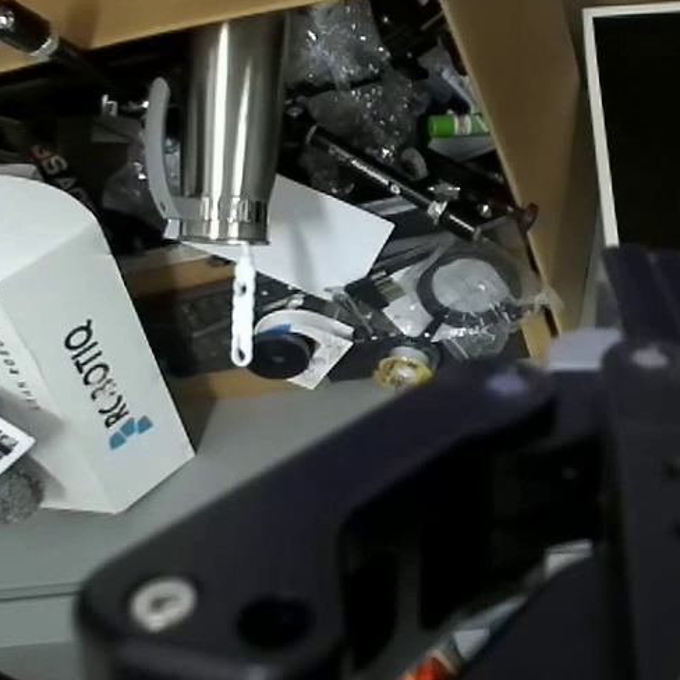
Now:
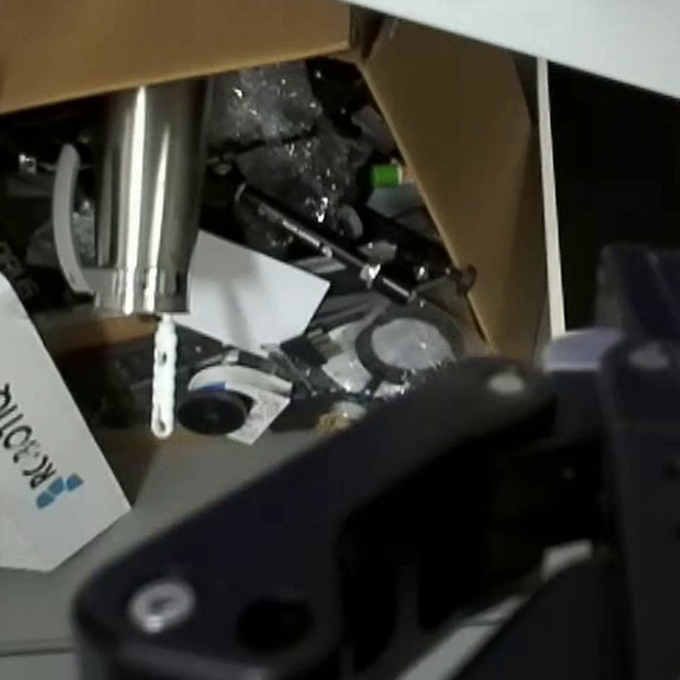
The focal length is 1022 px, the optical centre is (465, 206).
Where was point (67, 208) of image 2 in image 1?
[159, 137]
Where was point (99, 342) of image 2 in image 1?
[169, 287]
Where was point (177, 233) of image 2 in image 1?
[258, 164]
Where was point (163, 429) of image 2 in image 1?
[242, 358]
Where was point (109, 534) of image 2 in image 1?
[171, 481]
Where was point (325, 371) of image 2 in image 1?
[386, 314]
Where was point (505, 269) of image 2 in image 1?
[559, 213]
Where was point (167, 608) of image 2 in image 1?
on the gripper
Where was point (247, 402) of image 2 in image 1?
[311, 345]
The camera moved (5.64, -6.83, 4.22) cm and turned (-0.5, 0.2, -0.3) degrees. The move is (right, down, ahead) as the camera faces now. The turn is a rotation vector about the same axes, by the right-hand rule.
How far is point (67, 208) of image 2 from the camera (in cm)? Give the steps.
Match in image 1: (159, 137)
Lens distortion: small
Corrected for the turn = (159, 137) rotated by (0.5, -0.2, 0.3) degrees = (155, 126)
Parallax in x = 155 − 67 = 88 px
Pixels from centre = 155 − 465 = -310 px
Depth = (focal length × move right − pixels from centre × move ahead) / parallax = (1022 × 5.64 − (-310) × 4.22) / 88 = (5764.08 − (-1308.2)) / 88 = 7072.28 / 88 = 80.4 cm
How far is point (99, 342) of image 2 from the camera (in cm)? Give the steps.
Match in image 1: (169, 287)
Lens distortion: small
Corrected for the turn = (169, 287) rotated by (0.5, -0.2, 0.3) degrees = (165, 277)
Parallax in x = 165 − 99 = 66 px
Pixels from centre = 165 − 465 = -300 px
Depth = (focal length × move right − pixels from centre × move ahead) / parallax = (1022 × 5.64 − (-300) × 4.22) / 66 = (5764.08 − (-1266)) / 66 = 7030.08 / 66 = 106.5 cm
